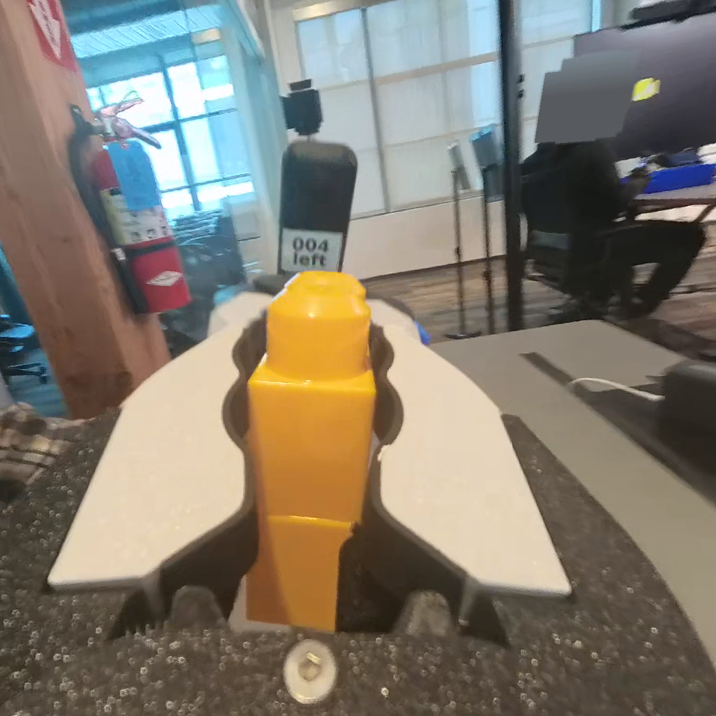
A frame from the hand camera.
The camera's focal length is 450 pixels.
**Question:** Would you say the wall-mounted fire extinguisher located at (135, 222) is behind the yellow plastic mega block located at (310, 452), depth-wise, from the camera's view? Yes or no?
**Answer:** Yes

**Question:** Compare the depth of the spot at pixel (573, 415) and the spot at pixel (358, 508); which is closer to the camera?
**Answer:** The spot at pixel (358, 508) is nearer.

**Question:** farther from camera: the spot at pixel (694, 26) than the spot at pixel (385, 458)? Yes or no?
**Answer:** Yes

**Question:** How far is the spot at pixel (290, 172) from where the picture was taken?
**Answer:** I'd say 259 millimeters.

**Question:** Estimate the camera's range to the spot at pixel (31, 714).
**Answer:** I'd say 42 millimeters.

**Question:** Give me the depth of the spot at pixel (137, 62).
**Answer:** Around 3994 millimeters.

